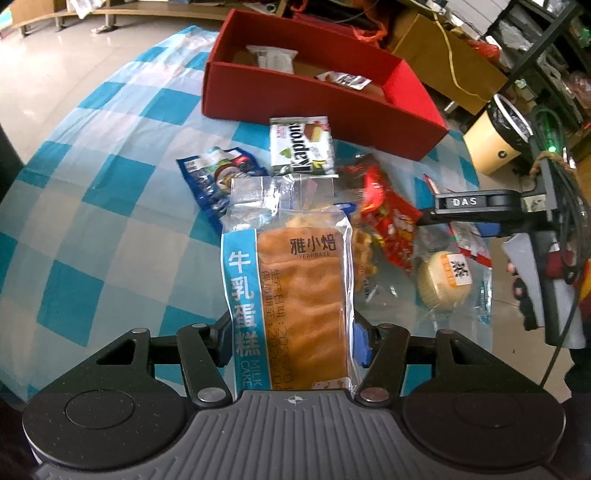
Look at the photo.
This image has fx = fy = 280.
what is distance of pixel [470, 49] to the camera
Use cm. Roughly 59.5 cm.
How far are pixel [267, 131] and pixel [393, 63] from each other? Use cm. roughly 27.7 cm
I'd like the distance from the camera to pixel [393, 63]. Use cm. 35.6 cm or so.
